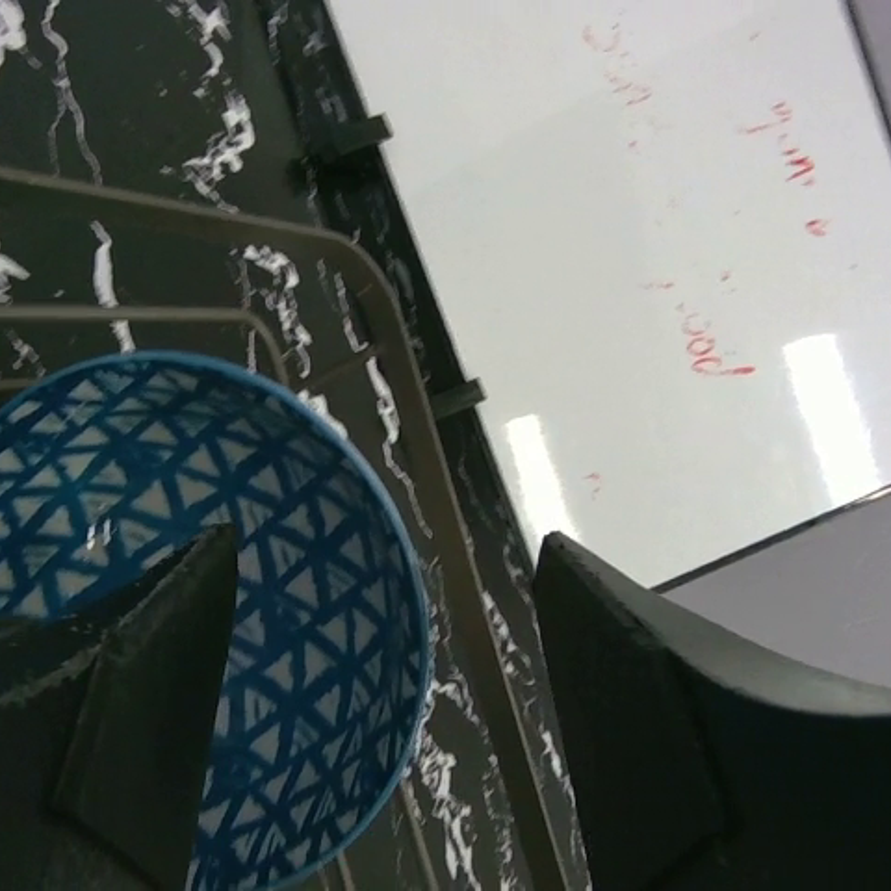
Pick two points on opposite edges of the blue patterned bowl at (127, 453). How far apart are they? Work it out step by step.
True size ~ 11.3 cm
Opposite edges: (11, 403), (393, 790)
Size in the image = sqrt((393 - 11)**2 + (790 - 403)**2) = 544 px
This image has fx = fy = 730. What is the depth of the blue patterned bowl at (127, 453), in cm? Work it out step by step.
Distance = focal length * true size / size in the image = 730 * 11.3 / 544 = 15.2 cm
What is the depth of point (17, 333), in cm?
22.9
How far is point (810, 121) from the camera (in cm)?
41.7
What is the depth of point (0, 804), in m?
0.060
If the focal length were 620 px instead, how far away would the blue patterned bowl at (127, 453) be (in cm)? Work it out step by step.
Distance = focal length * true size / size in the image = 620 * 11.3 / 544 = 12.9 cm
